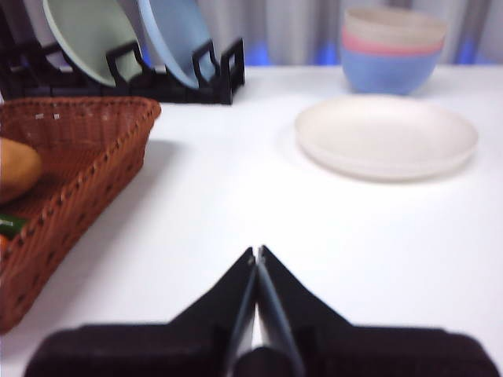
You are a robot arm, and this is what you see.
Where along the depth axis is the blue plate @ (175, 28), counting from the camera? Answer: 23.0 in.
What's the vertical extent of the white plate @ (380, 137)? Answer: 1.1 in.
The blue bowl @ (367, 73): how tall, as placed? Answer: 2.7 in.
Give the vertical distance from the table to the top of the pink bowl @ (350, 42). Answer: 3.6 in.
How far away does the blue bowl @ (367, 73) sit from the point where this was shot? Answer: 20.5 in.
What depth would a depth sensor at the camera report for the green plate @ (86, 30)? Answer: 22.8 in.
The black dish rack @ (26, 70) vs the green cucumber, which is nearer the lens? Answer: The green cucumber.
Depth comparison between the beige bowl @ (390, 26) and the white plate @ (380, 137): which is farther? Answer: The beige bowl.
